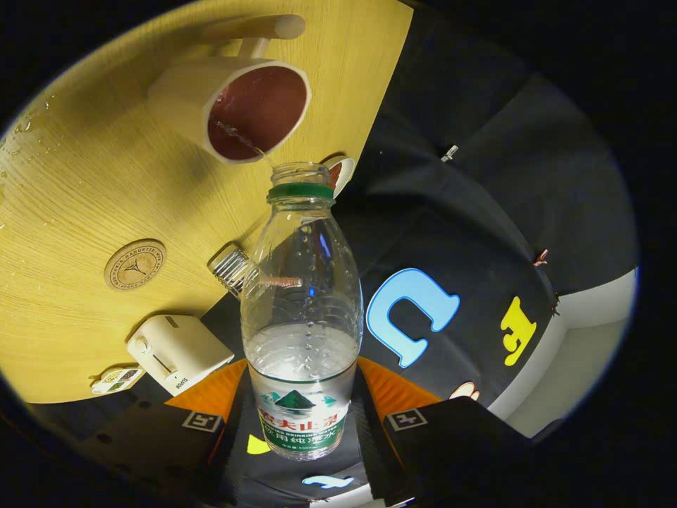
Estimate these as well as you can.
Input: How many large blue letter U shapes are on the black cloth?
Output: There is one large blue letter U shape on the black cloth.
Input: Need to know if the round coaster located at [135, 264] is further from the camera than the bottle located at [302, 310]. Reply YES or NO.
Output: YES
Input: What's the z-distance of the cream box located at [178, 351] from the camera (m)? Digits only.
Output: 0.279
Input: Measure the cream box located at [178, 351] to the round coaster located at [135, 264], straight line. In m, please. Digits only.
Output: 0.179
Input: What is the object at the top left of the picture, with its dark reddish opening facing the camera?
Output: It is a light-coloured mug with a handle and a reddish inside.
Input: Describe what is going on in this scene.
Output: A gripper with orange fingers holds a clear plastic bottle partly filled with water, tilted toward a mug on a light wooden table. A thin stream of water seems to run between the bottle's mouth and the mug. Black cloth with colourful letter shapes hangs beyond the table.
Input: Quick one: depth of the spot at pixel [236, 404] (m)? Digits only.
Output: 0.077
